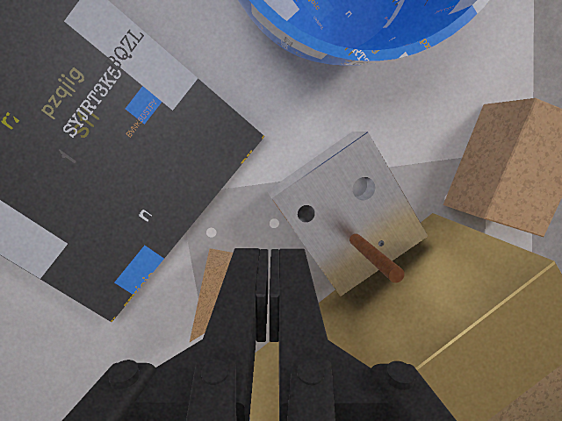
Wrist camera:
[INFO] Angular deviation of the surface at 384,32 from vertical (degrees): 17
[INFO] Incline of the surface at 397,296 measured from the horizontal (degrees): 90
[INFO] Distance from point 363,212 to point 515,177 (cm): 9.6
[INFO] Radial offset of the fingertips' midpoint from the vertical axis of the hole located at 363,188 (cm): 7.2
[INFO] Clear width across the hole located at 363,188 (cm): 1.5
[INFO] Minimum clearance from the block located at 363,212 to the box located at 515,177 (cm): 3.1
